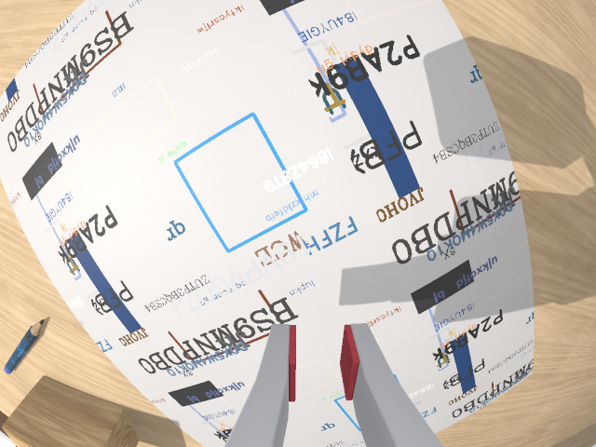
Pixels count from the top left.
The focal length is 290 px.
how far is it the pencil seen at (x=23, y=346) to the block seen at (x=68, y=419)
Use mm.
Looks like 52 mm.

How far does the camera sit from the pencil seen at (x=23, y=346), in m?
The camera is 0.109 m from the pencil seen at (x=23, y=346).

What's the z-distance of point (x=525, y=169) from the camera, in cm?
The camera is 9.6 cm from point (x=525, y=169).

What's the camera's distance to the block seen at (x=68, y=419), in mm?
About 102 mm.

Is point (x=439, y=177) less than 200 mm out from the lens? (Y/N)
Y

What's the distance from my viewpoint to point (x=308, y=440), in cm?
Estimated at 13.5 cm.

